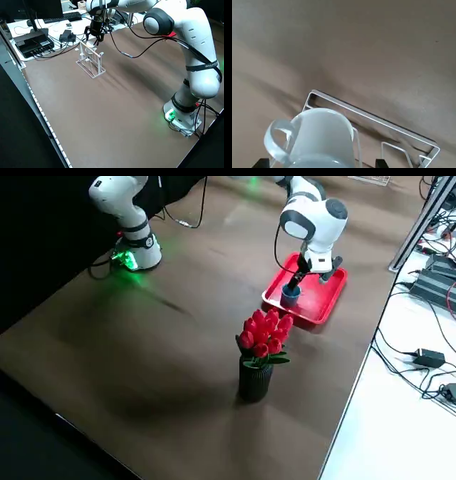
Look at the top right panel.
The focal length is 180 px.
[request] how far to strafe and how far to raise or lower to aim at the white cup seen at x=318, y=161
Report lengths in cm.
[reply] left by 0.4, up by 0.4
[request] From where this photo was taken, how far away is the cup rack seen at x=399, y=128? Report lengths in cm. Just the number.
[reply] 29.7
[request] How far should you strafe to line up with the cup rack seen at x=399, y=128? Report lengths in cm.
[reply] right by 11.5
